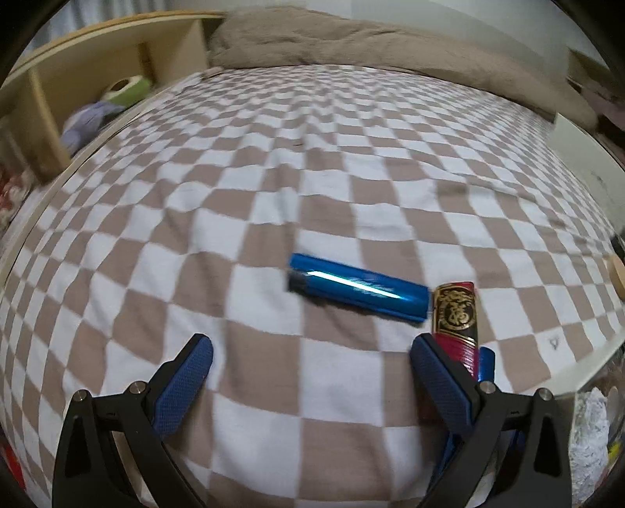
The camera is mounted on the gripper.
Q: Which one is more distant from the lens: the shiny blue lighter at column 358, row 288 or the point at column 232, row 424?
A: shiny blue lighter at column 358, row 288
Q: Need depth of the point at column 193, row 195 from the camera. In cm, please.
A: 17.5
Q: I want to know how far the point at column 134, row 117 is from the camera. In cm, please.
A: 35.6
